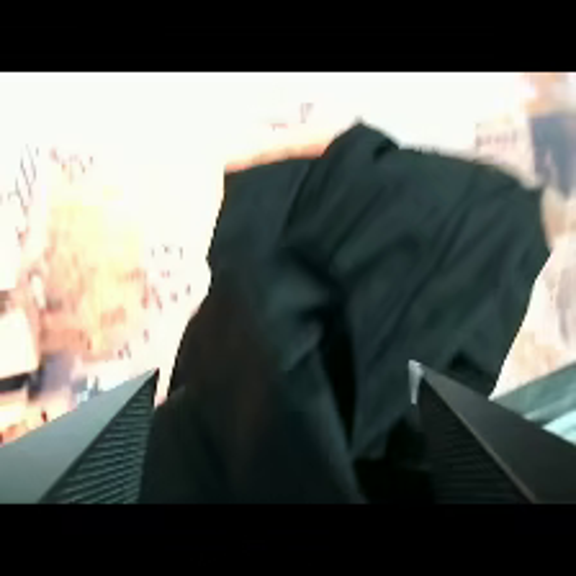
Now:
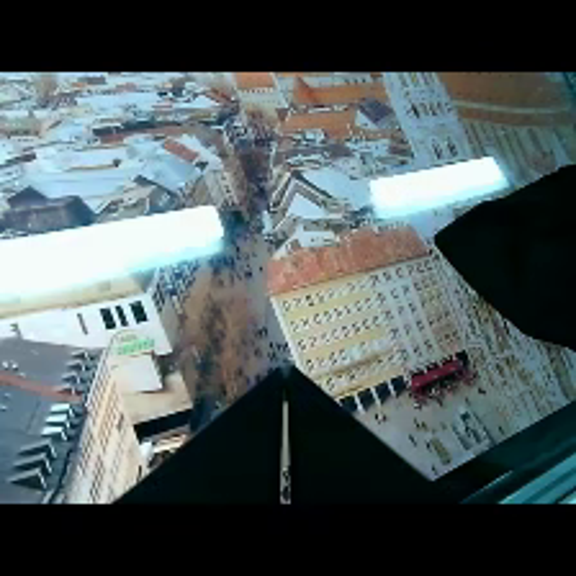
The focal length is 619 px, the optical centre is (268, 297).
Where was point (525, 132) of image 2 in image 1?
out of view
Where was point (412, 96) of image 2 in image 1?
out of view
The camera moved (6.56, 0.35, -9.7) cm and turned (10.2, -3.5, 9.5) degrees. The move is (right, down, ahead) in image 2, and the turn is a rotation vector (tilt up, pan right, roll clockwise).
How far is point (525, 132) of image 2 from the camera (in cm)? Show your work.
Match in image 1: out of view, so can't triangulate
Estimated depth ≈ 96.4 cm
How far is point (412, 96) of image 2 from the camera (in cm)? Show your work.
Match in image 1: out of view, so can't triangulate
Estimated depth ≈ 86.2 cm
